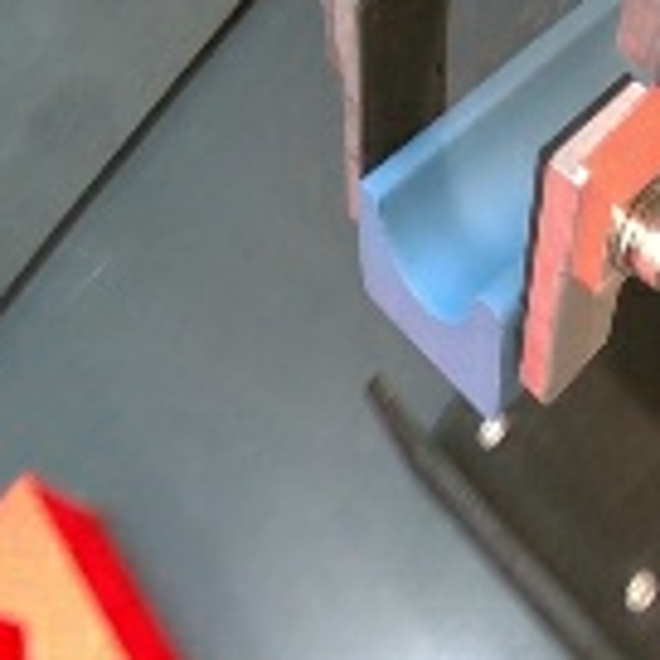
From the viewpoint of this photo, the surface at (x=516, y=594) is 29.4 cm away.
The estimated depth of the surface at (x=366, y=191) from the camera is 15.0 cm.
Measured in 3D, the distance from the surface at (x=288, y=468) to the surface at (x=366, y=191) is 20.5 cm.
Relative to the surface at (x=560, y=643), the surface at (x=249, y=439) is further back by 7.0 cm.
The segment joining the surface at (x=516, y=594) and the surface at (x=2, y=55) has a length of 31.0 cm.
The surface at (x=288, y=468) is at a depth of 34.2 cm.
